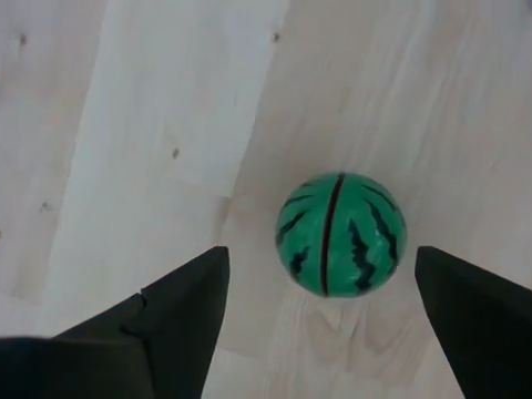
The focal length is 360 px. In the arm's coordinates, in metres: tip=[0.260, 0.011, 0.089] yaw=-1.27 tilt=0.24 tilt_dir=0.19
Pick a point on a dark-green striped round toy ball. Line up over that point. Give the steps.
Dark-green striped round toy ball: pixel (340, 234)
Going straight down, the gripper lands at: (313, 233)
Gap right in the image ≈ 0.011 m
Gap up in the image ≈ 0.000 m
Image right, in the arm's axes = (cos(yaw), sin(yaw)) = (cos(-1.27), sin(-1.27)) = (0.296, -0.955)
Image up, in the arm's axes = (-sin(yaw), cos(yaw)) = (0.955, 0.296)
Move = gap right × image right + gap up × image up = 0.011 × (0.296, -0.955) + 0.000 × (0.955, 0.296) = (0.003, -0.011) m
New position = tip + move = (0.260, 0.011) + (0.003, -0.011) = (0.263, 0.000) m
Length of the move = √(0.003² + (-0.011)²) = 0.011 m
Lined up before the move (within 0.02 m)? 0.011 < 0.02, so yes
